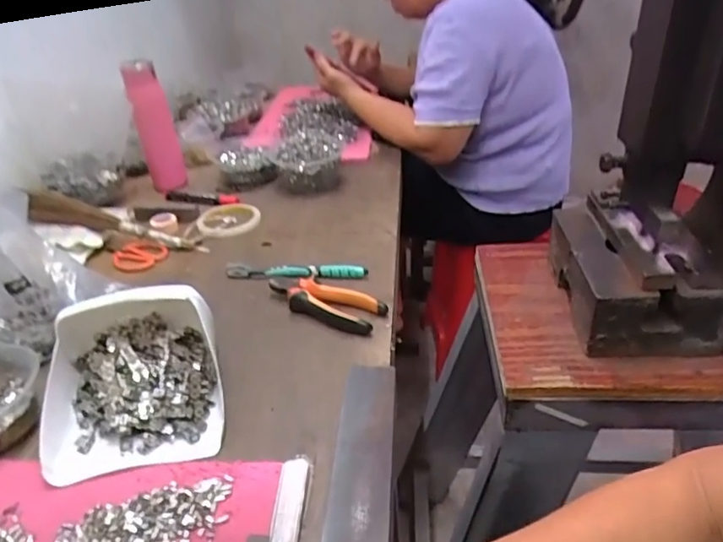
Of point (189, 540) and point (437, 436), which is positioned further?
point (437, 436)

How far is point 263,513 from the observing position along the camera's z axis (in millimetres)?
418

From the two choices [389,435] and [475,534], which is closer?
[389,435]

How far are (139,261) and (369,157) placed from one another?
1.600 feet

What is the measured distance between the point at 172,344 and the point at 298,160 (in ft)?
1.54

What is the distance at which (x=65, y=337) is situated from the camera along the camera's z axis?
558 mm

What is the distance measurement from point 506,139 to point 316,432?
2.779 ft

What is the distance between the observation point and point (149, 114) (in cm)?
92.7

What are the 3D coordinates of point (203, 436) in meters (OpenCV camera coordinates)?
(-0.142, 0.148, 0.494)

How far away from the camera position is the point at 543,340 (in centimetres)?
63.3

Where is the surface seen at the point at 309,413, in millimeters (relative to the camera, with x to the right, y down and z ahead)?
(-49, 133, 518)

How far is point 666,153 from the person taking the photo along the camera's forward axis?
52.8cm

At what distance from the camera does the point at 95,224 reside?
0.81 meters

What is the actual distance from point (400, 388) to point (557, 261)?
0.89 m

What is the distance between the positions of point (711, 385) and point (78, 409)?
2.034ft

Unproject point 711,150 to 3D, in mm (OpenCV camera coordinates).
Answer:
(328, -113, 517)

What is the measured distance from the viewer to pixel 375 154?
1.10 metres

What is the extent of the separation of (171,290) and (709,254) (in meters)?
0.57

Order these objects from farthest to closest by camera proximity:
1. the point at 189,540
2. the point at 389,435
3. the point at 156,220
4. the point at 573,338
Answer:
1. the point at 156,220
2. the point at 573,338
3. the point at 389,435
4. the point at 189,540

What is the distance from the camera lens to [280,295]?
66.7cm

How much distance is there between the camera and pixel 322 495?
0.44m

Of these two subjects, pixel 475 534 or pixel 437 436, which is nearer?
pixel 475 534

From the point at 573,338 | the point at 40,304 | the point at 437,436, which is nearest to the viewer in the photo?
the point at 40,304
